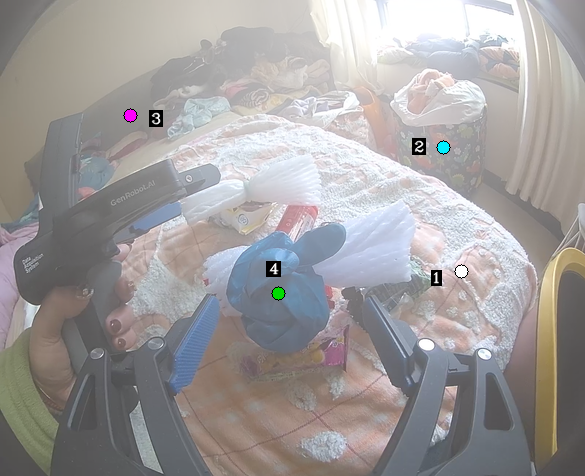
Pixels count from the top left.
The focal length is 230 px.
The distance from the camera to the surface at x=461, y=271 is 16.0 cm.
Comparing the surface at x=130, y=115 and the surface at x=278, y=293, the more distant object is the surface at x=130, y=115.
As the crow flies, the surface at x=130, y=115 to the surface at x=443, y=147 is 230.8 cm.
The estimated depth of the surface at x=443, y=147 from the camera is 77.9 cm.
